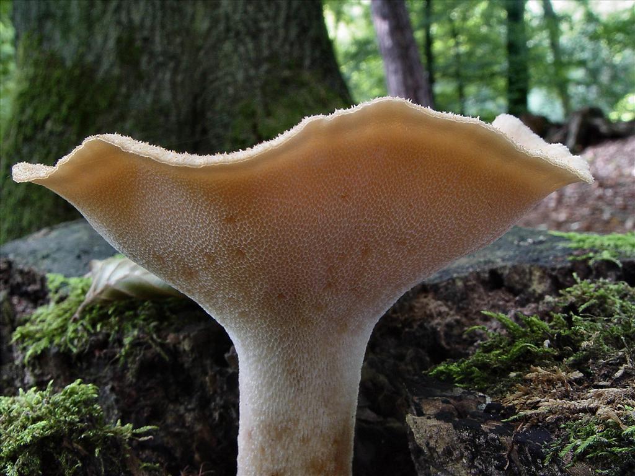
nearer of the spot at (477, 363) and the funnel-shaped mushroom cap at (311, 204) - the funnel-shaped mushroom cap at (311, 204)
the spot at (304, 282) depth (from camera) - 10.6 centimeters
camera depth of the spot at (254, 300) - 10.9 centimeters
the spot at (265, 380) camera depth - 11.6 centimeters
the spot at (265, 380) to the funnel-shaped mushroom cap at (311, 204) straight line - 3.8 centimeters
